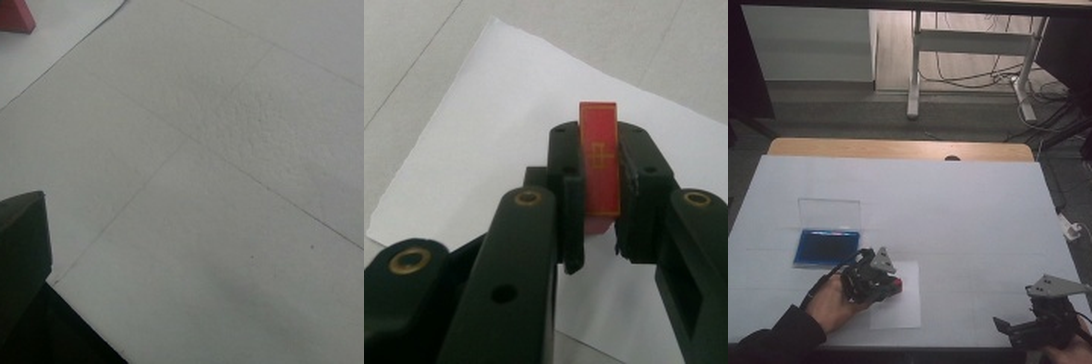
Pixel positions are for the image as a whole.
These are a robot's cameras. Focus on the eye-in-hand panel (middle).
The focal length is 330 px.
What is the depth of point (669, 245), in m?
0.082
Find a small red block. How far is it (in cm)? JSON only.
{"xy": [599, 161], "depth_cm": 10.4}
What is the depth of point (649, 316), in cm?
11.8
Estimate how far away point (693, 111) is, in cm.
14.1
